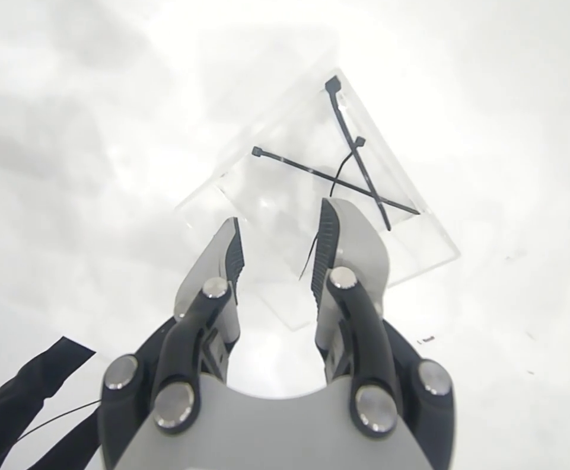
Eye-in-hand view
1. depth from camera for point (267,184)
About 15.2 centimeters.
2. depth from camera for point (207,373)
About 7.2 centimeters.
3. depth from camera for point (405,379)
About 7.3 centimeters.
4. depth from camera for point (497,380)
About 20.3 centimeters.
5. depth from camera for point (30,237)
About 19.6 centimeters.
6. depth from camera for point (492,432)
About 23.1 centimeters.
